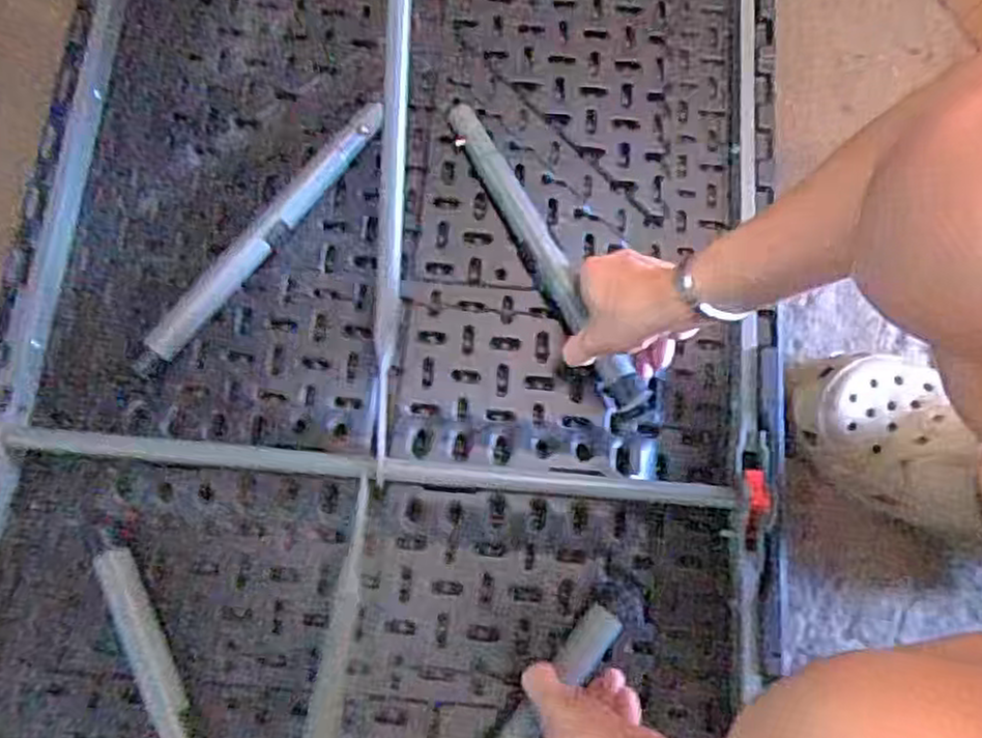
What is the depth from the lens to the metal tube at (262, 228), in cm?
62.5
